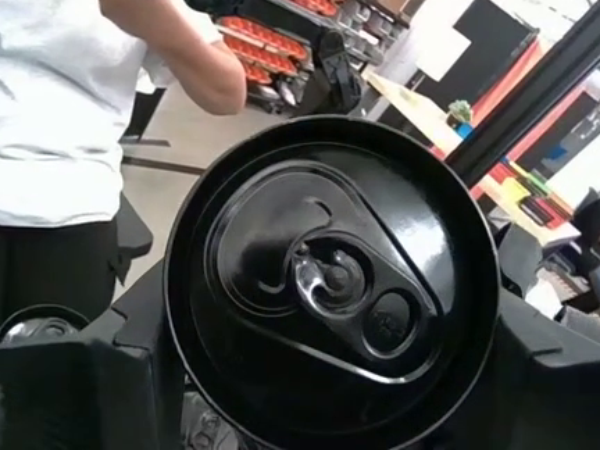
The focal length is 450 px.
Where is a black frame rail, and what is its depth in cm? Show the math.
Pixel: (567, 65)
Endpoints: (561, 39), (591, 70)
Span in the image = sqrt((591 - 561)^2 + (70 - 39)^2) = 43 px
Physical span: about 3.8 cm
Depth = focal length * physical span / span in the image = 450 * 3.8 / 43 = 39.8 cm
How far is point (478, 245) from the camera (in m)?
0.086
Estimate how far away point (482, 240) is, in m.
0.085
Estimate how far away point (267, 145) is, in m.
0.091
